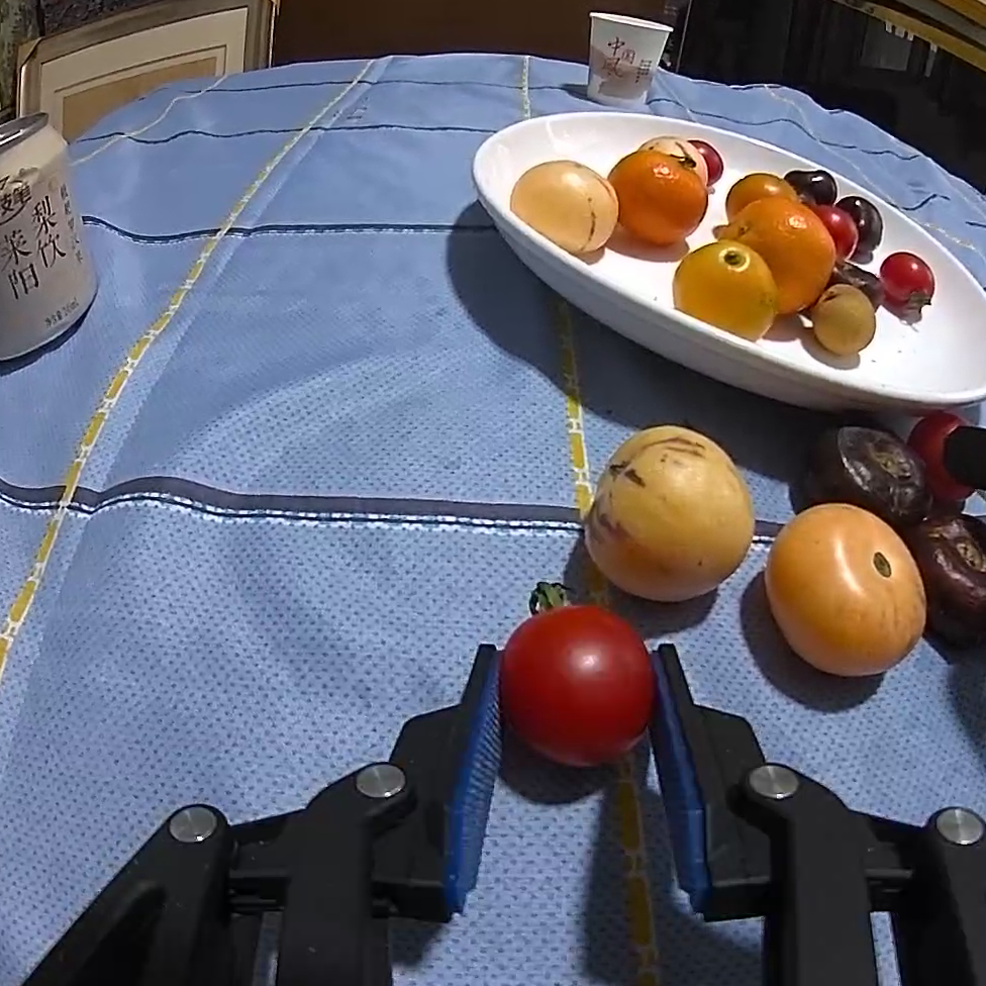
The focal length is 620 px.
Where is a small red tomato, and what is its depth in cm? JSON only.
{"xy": [580, 689], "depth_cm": 10.6}
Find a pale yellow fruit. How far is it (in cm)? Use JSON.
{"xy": [668, 514], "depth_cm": 12.9}
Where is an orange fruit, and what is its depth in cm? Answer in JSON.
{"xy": [842, 588], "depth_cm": 13.1}
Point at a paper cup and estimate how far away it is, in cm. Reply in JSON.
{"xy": [626, 55], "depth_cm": 42.2}
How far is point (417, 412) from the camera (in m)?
0.183
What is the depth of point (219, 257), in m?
0.226
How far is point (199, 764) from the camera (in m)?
0.107
